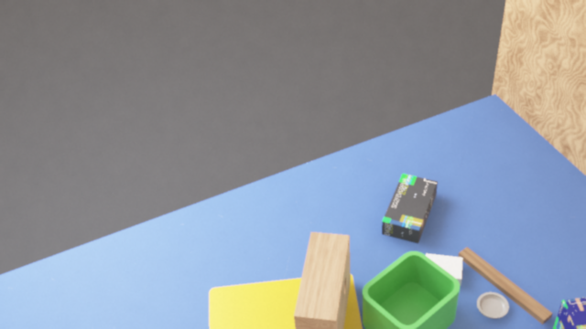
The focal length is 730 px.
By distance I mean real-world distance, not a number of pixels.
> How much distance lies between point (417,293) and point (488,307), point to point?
12 cm
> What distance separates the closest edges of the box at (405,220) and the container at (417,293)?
8 cm
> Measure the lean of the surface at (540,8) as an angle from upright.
0°
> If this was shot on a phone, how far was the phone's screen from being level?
46°
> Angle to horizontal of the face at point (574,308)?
0°
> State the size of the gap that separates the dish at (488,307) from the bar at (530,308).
1 cm
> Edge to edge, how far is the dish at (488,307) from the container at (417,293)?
4 cm
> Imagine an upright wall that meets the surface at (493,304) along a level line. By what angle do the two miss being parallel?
90°
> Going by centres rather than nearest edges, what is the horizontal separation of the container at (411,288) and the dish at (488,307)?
14 cm
